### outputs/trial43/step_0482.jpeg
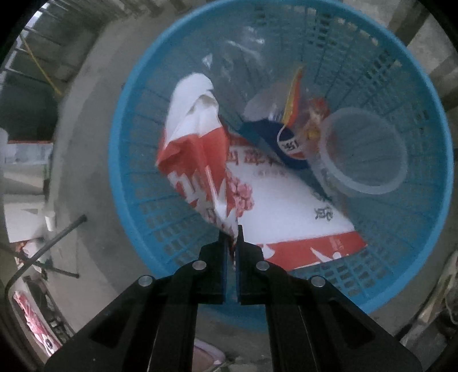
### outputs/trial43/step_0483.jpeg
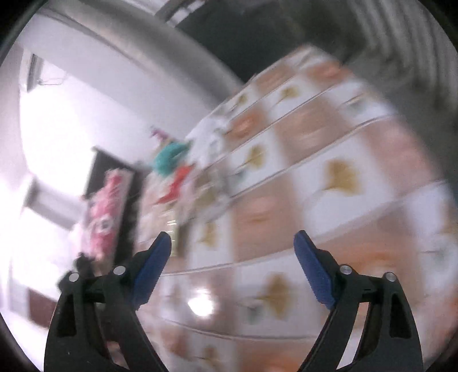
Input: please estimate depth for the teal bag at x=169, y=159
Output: 44 cm
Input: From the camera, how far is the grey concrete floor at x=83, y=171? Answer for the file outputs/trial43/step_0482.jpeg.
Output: 27 cm
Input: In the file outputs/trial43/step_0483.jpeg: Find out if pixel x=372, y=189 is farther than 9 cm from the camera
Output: yep
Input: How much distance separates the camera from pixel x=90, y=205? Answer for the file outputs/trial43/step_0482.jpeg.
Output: 26 cm
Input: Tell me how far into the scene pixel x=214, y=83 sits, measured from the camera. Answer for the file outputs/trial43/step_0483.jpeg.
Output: 75 cm
